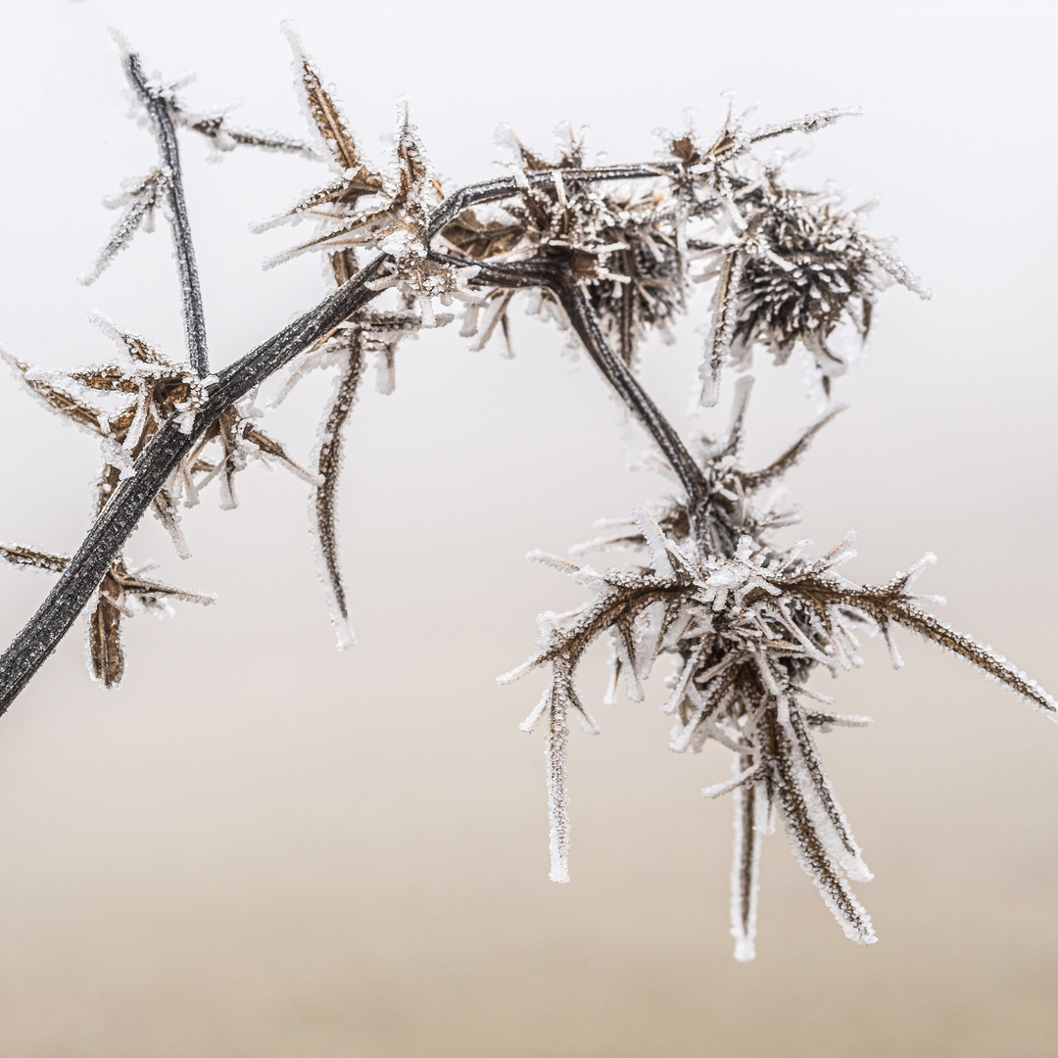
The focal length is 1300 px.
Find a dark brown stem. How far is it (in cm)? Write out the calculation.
Location: (175, 212)
Opposite edges: (134, 53), (204, 376)
Size in the image = √((204 − 134)² + (376 − 53)²) = 330 px
Physical size ≈ 3.5 cm
Distance = focal length × physical size ÷ size in the image = 1300 × 3.5 ÷ 330 = 13.8 cm
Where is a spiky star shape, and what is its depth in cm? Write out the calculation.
Location: (744, 668)
Opposite edges: (649, 511), (872, 939)
Size in the image = √((872 − 649)² + (939 − 511)²) = 483 px
Physical size ≈ 5.4 cm
Distance = focal length × physical size ÷ size in the image = 1300 × 5.4 ÷ 483 = 14.5 cm
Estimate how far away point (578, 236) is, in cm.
14.9
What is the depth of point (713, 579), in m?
0.138
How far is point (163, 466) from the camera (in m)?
0.126
